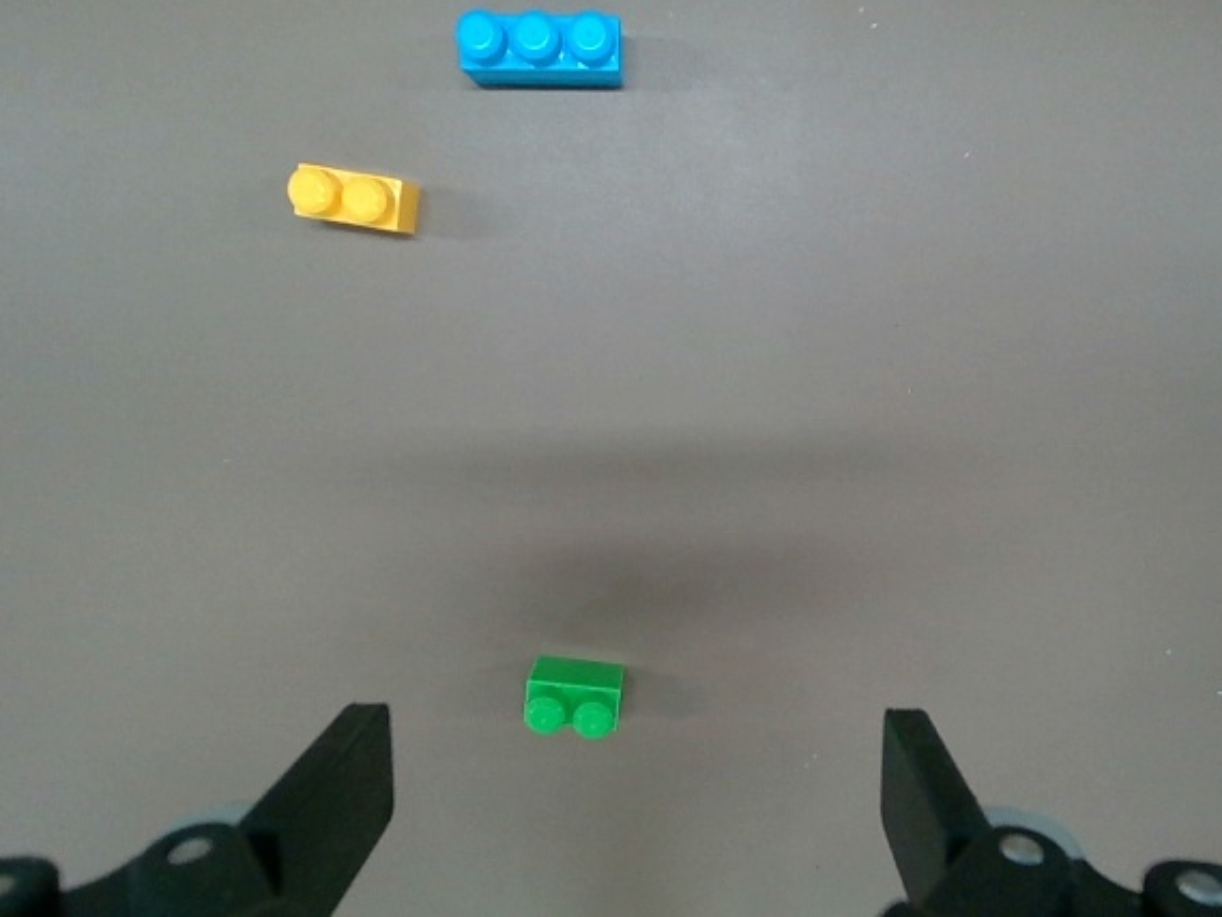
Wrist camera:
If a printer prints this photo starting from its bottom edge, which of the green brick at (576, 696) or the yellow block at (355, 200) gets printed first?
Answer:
the green brick
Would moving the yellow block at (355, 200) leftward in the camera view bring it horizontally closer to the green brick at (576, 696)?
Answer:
no
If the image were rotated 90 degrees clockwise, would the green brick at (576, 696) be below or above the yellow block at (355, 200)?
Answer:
below
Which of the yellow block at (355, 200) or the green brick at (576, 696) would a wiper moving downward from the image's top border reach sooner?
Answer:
the yellow block
